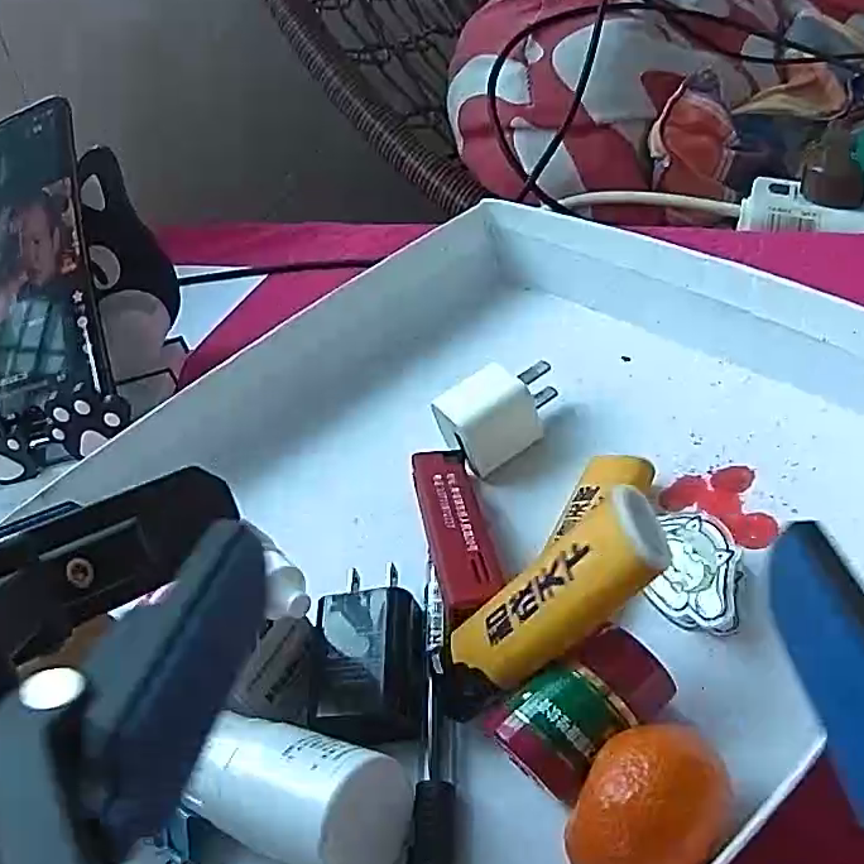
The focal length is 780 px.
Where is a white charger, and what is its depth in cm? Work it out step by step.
Location: (493, 417)
Edges: (476, 373), (525, 450)
Apparent span = sqrt((525 - 476)^2 + (450 - 373)^2) = 91 px
True span: about 3.2 cm
Distance = focal length * true span / apparent span = 780 * 3.2 / 91 = 27.4 cm
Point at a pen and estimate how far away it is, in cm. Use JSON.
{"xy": [435, 854], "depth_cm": 15.3}
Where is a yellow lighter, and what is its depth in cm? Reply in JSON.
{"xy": [561, 588], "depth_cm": 16.9}
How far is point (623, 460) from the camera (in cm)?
24.4
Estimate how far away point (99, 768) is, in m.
0.058
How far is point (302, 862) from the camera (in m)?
0.140
